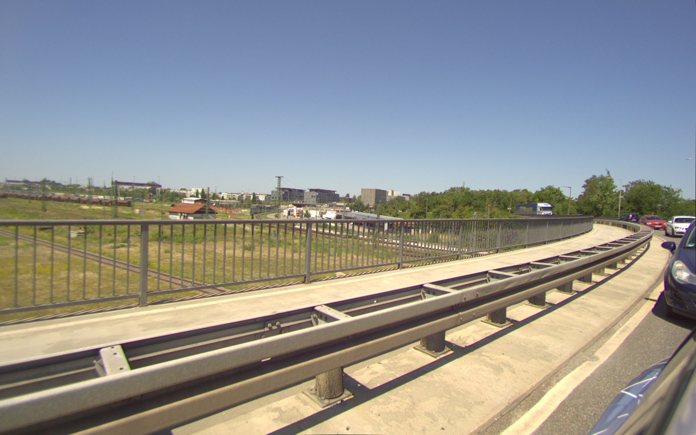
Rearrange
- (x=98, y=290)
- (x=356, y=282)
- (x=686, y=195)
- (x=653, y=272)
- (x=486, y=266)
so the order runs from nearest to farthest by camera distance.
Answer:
(x=486, y=266) < (x=653, y=272) < (x=98, y=290) < (x=356, y=282) < (x=686, y=195)

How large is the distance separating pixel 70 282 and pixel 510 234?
42712mm

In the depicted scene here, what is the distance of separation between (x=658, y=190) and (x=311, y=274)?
235 feet

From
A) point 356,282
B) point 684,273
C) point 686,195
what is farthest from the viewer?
point 686,195

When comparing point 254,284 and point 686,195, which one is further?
point 686,195

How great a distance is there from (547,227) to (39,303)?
37.7 m

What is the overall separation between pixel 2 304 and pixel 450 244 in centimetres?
3747

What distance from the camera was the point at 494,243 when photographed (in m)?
10.3

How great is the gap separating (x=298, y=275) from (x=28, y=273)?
98.1 ft

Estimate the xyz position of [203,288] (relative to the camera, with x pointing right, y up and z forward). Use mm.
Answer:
(-15252, -7814, 39162)

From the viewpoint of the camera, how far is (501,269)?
7718 millimetres

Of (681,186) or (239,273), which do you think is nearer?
(239,273)

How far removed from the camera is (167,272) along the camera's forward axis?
45382mm

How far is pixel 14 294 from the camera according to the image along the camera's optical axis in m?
32.5

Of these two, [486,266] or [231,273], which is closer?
[486,266]

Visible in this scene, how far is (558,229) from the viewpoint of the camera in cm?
1493

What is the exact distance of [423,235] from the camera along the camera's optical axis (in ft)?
25.7

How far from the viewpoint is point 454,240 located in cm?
871

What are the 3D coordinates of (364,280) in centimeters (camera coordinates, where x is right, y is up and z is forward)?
(267, -798, 4460)

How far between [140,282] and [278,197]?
39.6 m

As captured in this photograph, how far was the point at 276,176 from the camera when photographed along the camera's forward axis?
75902 millimetres

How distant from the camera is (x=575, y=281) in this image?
693 centimetres

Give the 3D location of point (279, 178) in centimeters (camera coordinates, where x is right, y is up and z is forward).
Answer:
(-1347, 700, 7556)
